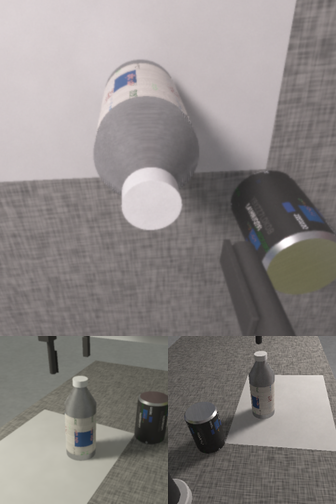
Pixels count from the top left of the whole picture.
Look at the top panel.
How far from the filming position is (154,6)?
29.3cm

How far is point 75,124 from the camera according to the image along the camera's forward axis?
0.334 metres

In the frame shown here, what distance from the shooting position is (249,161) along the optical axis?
37.4 centimetres

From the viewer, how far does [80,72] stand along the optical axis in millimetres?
311

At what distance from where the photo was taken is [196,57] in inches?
12.47

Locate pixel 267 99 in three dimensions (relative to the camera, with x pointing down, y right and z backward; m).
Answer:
(-0.064, 0.094, -0.343)

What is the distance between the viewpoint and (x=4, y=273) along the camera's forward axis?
41.6 centimetres

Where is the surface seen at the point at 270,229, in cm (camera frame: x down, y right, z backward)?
(5.4, 8.8, -30.6)

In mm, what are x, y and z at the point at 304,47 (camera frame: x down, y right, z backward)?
(-106, 120, -324)

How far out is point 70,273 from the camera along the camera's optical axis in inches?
16.81

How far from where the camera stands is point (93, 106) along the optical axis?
32.7 cm

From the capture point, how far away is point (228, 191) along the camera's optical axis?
391 mm

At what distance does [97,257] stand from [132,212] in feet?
0.891
